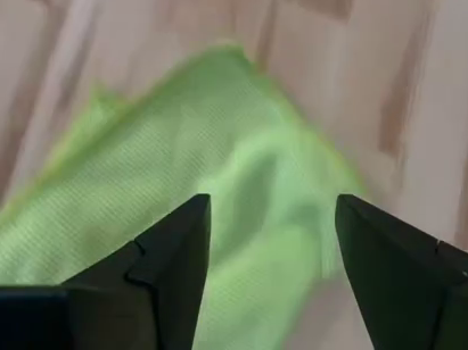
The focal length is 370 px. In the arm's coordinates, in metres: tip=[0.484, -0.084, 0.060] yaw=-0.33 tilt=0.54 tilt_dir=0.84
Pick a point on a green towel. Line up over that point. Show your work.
Green towel: at (214, 139)
Where the gripper would land: (236, 208)
Gap right in the image ≈ -0.010 m
Gap up in the image ≈ 0.033 m
Image right, in the arm's axes = (cos(yaw), sin(yaw)) = (cos(-0.33), sin(-0.33)) = (0.946, -0.324)
Image up, in the arm's axes = (-sin(yaw), cos(yaw)) = (0.324, 0.946)
Move = gap right · image right + gap up · image up = -0.010 · (0.946, -0.324) + 0.033 · (0.324, 0.946) = (0.001, 0.034) m
Target = tip + move = (0.484, -0.084) + (0.001, 0.034) = (0.485, -0.050) m
Length of the move = √(0.001² + 0.034²) = 0.034 m
Lined up before moving (within 0.02 m)? 0.034 ≥ 0.02, so no
